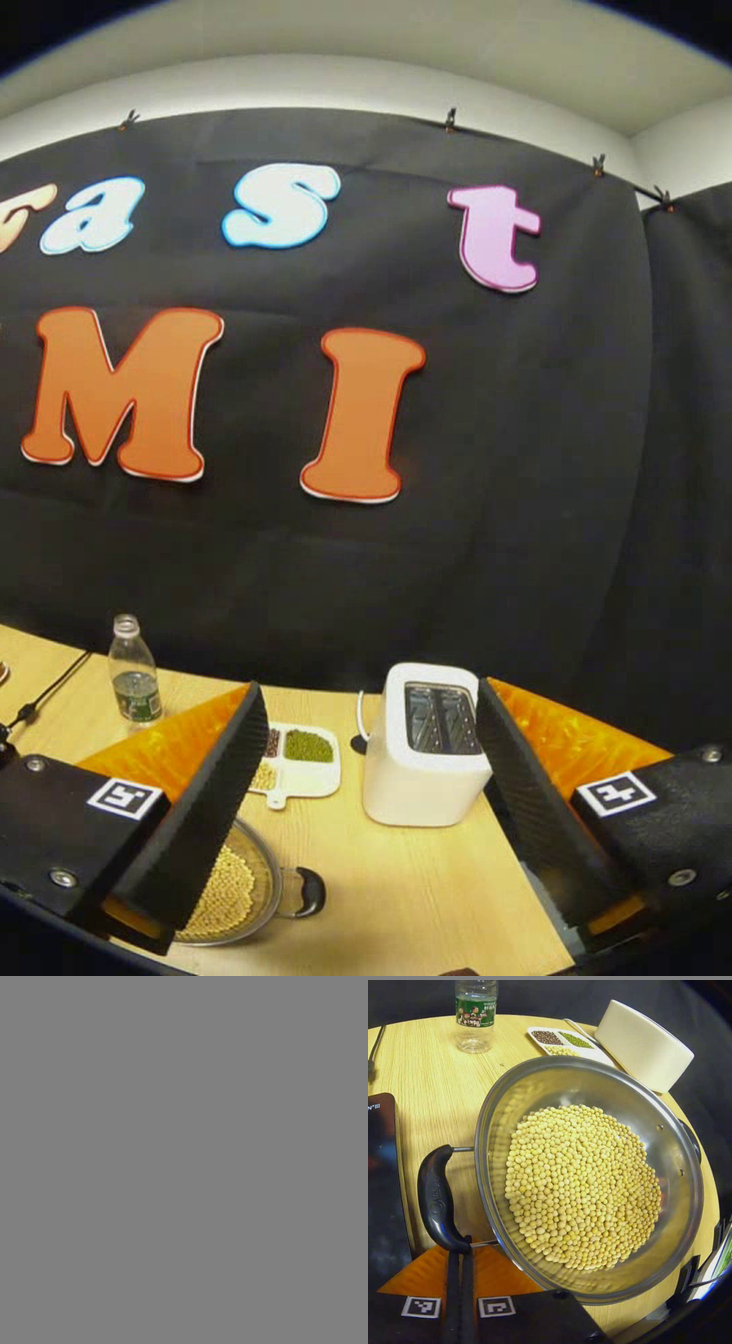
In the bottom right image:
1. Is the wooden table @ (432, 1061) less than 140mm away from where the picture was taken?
nope
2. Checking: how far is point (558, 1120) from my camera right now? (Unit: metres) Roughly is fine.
approx. 0.22m
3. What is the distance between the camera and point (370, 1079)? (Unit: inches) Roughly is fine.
approx. 7in
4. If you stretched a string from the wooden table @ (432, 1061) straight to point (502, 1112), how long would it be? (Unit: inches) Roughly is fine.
approx. 8in
